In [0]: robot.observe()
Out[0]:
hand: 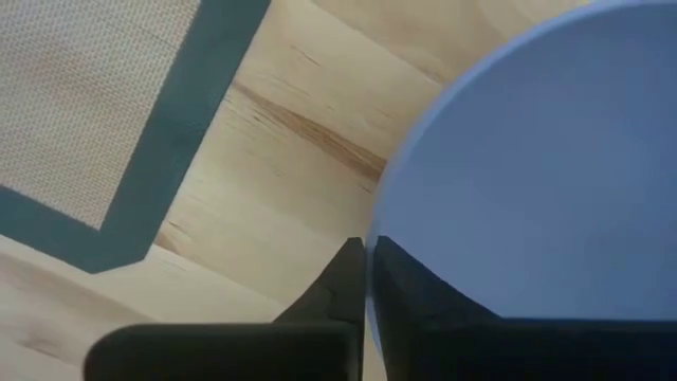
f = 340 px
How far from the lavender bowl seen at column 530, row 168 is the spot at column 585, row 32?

5.0 cm

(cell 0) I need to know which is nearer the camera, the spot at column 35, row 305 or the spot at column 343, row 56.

the spot at column 343, row 56

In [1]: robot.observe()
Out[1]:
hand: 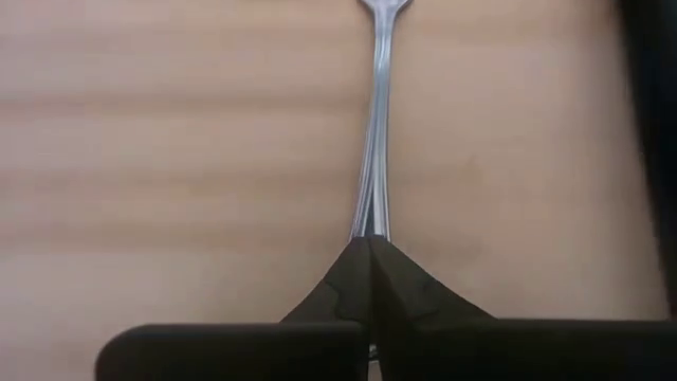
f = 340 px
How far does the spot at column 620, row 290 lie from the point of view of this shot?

10.7 cm

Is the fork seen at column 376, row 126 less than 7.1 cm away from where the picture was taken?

nope

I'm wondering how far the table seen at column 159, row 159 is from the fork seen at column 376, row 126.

7.6 cm

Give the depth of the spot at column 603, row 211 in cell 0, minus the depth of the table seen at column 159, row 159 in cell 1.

2.9 cm

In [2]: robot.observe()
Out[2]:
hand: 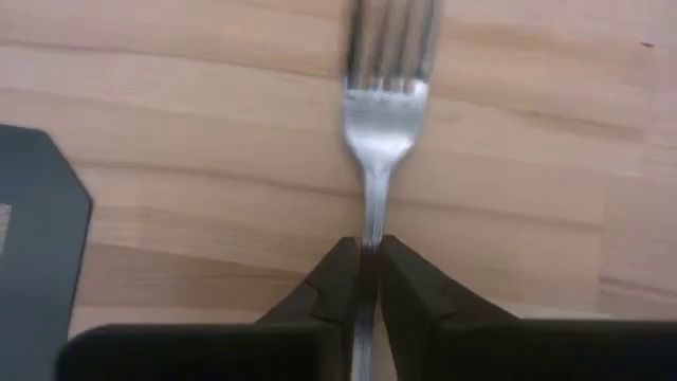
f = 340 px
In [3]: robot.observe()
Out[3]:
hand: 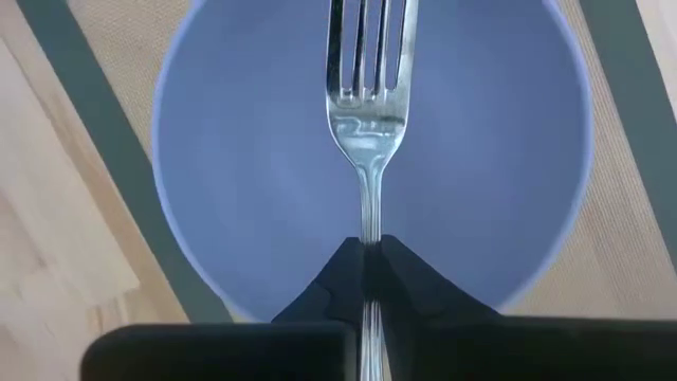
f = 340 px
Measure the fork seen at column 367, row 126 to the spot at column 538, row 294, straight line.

16.1 cm

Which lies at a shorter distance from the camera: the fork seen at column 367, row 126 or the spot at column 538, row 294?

the fork seen at column 367, row 126

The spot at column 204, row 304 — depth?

20.4 cm

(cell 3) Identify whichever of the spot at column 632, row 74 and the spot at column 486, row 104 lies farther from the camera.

the spot at column 632, row 74

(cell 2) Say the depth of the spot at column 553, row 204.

10.6 cm

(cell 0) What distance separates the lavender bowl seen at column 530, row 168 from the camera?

13.7 cm

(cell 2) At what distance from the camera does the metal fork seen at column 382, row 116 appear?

10.5 cm

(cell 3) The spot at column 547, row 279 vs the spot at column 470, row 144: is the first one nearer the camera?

nope

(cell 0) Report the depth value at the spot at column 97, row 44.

15.0 cm

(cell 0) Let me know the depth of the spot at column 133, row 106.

15.7 cm

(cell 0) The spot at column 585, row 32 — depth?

11.2 cm

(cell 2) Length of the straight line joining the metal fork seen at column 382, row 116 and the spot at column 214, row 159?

5.3 cm

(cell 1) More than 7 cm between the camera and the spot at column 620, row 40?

yep

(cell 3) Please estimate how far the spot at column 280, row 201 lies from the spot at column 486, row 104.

10.3 cm

